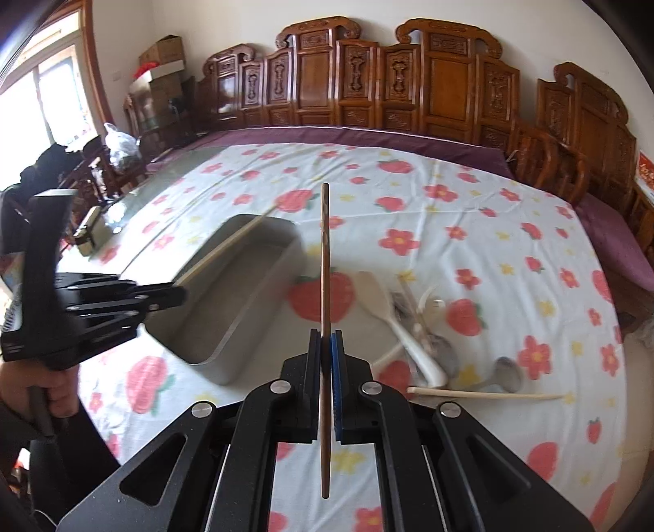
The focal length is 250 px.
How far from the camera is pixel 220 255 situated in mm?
335

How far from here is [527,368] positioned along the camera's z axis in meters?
0.197

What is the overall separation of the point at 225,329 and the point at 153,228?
14.51 inches

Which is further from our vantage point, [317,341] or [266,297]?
[266,297]

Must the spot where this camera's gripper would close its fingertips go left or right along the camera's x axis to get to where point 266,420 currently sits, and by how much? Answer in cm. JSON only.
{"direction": "left", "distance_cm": 1.8}

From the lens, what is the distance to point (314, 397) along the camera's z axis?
0.077 metres

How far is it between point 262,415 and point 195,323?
26.4cm

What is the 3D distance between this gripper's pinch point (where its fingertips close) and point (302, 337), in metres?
0.141

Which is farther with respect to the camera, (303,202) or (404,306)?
(303,202)

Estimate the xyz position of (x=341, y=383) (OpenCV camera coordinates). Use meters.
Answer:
(0.006, 0.038, 0.082)

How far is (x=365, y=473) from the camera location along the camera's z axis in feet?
0.538

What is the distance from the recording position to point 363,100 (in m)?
1.037

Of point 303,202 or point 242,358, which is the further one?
point 303,202

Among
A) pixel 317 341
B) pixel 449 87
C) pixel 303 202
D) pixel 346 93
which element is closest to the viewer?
pixel 317 341

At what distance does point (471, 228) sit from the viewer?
356 millimetres

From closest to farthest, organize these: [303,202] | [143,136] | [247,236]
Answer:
[247,236] < [303,202] < [143,136]

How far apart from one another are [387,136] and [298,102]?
601 millimetres

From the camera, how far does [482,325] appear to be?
24.4cm

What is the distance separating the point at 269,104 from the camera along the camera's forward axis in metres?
1.257

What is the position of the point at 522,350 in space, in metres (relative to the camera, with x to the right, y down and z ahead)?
(0.224, 0.084, 0.213)

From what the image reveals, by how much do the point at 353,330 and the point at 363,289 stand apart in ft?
0.178

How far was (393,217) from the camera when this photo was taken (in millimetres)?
386

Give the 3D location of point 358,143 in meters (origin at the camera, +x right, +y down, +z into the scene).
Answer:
(0.137, -0.550, 0.939)

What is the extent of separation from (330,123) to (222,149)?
68.3 cm

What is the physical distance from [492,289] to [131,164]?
2093 mm

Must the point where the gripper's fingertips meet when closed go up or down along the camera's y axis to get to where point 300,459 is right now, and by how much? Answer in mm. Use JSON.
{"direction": "down", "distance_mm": 124}

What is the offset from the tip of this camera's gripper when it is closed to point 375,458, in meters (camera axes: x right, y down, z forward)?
(0.041, 0.120, 0.043)
